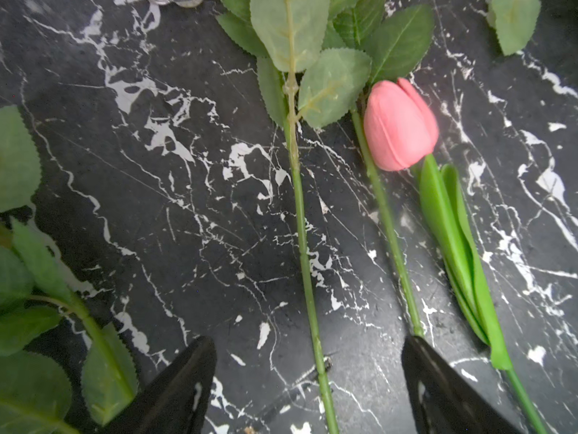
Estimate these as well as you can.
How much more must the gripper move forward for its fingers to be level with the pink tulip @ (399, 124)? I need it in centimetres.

Roughly 7 centimetres.

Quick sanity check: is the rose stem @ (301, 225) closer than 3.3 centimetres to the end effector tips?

nope

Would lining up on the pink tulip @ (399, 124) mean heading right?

yep

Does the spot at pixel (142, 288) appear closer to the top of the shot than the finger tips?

Yep.

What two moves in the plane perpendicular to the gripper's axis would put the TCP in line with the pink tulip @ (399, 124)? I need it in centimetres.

Right 4 centimetres and up 7 centimetres.

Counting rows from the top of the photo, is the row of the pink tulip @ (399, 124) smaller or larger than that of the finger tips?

Smaller.

